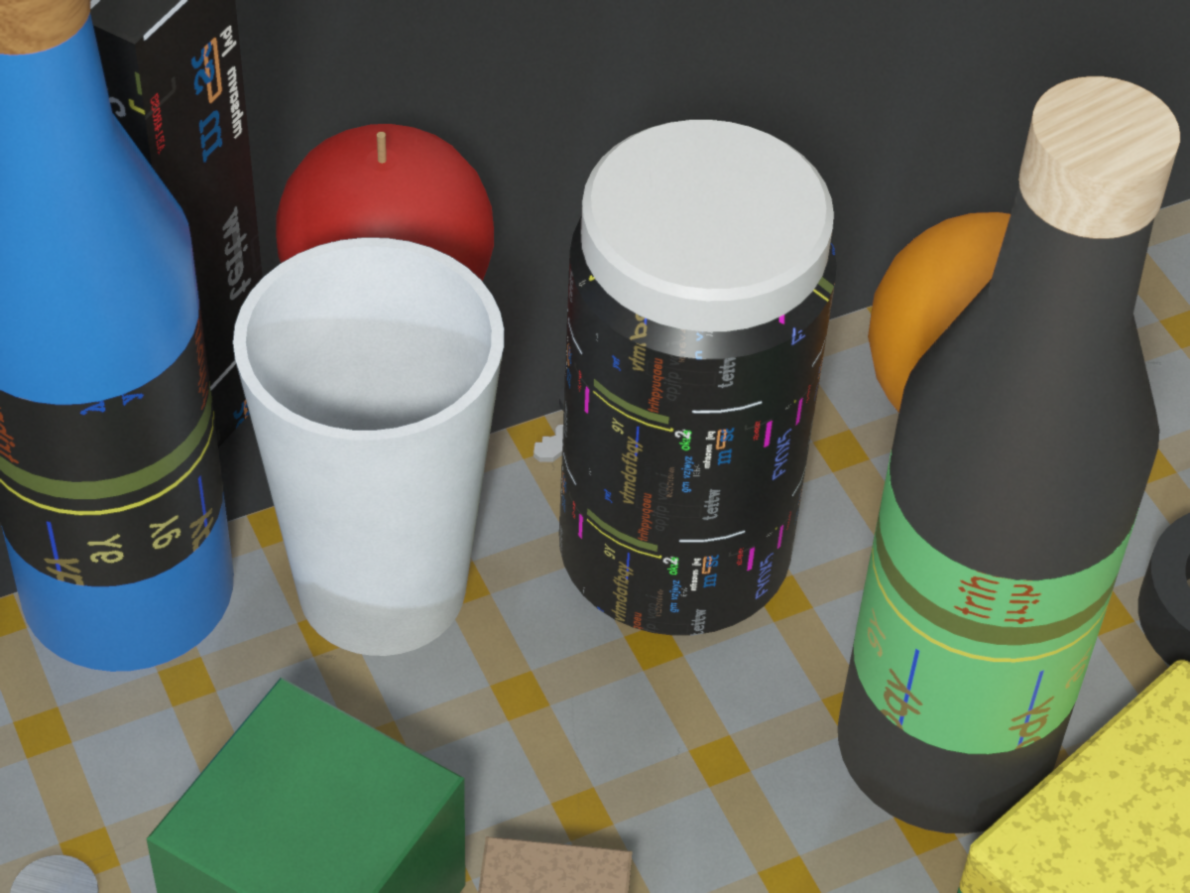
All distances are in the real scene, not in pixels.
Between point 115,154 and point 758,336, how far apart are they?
0.522 feet

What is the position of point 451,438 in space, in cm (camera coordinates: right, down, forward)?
(-3.6, -0.2, 63.5)

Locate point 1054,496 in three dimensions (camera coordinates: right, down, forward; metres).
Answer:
(0.103, 0.011, 0.572)

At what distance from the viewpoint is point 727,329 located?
617 mm

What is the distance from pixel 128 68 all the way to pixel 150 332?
0.068 metres

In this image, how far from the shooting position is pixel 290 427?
626 millimetres

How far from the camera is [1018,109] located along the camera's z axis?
86.0 cm

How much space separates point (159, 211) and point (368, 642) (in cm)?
15.5

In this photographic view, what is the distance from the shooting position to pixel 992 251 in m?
0.726

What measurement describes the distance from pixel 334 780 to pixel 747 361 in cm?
14.3

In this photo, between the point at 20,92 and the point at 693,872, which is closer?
the point at 20,92

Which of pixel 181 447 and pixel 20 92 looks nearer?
pixel 20 92

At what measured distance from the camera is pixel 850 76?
2.845 feet

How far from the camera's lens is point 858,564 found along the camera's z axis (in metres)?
0.738

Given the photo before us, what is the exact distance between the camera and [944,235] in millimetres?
737

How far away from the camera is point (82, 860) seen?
66.8 cm

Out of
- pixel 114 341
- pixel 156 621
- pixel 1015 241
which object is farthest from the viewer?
pixel 156 621
